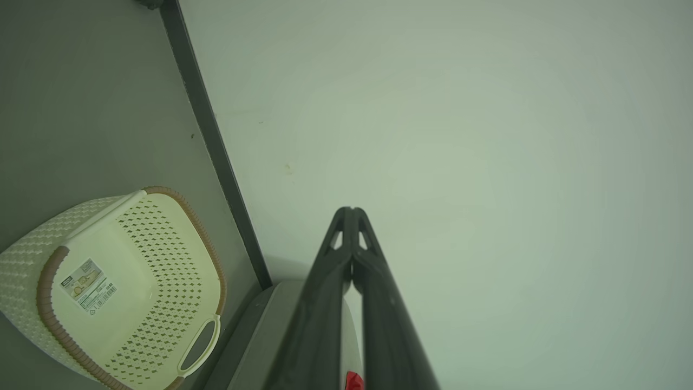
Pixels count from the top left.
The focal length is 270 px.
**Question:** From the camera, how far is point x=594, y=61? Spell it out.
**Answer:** forty-two centimetres

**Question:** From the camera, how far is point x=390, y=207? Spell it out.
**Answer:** sixty centimetres

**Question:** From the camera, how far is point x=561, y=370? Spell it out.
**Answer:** seventy-four centimetres

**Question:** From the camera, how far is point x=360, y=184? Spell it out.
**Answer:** fifty-nine centimetres

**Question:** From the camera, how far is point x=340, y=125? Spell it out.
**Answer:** fifty-five centimetres

